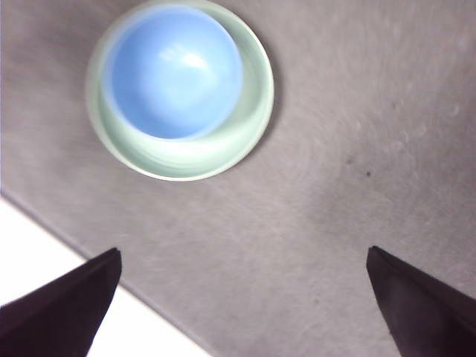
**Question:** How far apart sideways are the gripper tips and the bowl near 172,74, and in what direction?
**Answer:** Left by 8.2 cm

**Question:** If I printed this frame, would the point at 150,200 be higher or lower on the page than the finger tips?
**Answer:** Higher

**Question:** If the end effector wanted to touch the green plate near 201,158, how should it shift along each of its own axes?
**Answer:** Left by 4.8 cm, then down by 4.3 cm, then forward by 25.3 cm

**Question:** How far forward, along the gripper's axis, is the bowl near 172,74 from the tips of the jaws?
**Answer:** Around 29.8 cm

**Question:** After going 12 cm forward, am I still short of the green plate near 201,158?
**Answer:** Yes

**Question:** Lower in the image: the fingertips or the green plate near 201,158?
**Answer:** The fingertips

